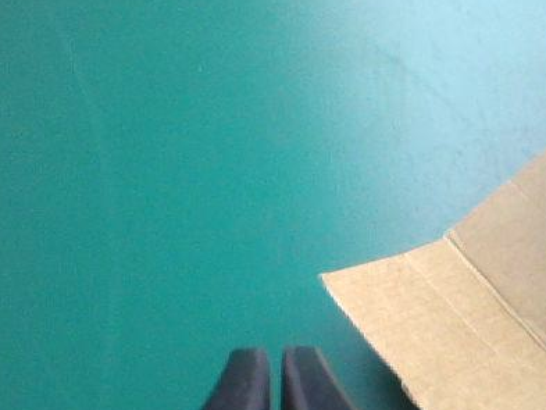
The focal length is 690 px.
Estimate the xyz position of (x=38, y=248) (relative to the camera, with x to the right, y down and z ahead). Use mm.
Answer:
(-161, 30, 473)

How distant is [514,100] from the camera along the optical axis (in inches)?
16.22

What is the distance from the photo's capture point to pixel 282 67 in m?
0.478

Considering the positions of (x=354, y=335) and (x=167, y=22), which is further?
(x=167, y=22)

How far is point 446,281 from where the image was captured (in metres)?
0.374

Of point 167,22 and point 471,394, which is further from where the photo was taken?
point 167,22

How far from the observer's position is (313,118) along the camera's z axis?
451 millimetres

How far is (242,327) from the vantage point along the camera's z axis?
1.311 ft

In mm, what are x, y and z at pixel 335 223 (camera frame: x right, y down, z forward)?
(38, 11, 412)

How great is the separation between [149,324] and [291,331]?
0.091 m

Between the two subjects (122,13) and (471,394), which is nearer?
(471,394)

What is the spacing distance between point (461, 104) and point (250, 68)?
5.92 inches

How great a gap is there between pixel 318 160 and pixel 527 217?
12.9cm

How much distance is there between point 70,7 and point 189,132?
0.187 metres

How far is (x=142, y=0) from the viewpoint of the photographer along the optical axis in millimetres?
553

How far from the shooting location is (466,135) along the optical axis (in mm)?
411

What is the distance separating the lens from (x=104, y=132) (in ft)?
1.648

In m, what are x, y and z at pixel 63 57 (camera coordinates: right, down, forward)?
(-0.167, -0.117, 0.552)

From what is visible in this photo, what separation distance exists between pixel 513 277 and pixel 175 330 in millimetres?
195

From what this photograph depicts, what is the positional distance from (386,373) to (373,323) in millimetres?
29

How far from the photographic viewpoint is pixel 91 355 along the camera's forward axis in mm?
422
